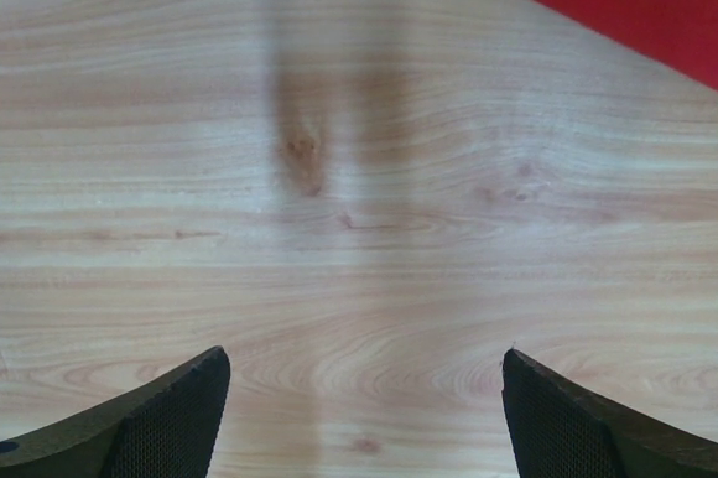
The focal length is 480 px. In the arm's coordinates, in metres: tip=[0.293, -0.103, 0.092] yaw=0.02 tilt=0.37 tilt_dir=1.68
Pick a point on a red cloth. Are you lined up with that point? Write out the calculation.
Red cloth: at (701, 35)
Spot straight below the gripper: (372, 257)
Gap right in the picture ≈ 0.117 m
Gap up in the picture ≈ 0.091 m
Picture right, in the arm's axes = (cos(yaw), sin(yaw)) = (cos(0.02), sin(0.02)) = (1.000, 0.020)
Picture up, in the arm's axes = (-sin(yaw), cos(yaw)) = (-0.020, 1.000)
Move = gap right · picture right + gap up · picture up = 0.117 · (1.000, 0.020) + 0.091 · (-0.020, 1.000) = (0.115, 0.093) m
Target = tip + move = (0.293, -0.103) + (0.115, 0.093) = (0.408, -0.010) m
Length of the move = √(0.115² + 0.093²) = 0.148 m
Lined up (within 0.02 m)? 0.148 ≥ 0.02, so no
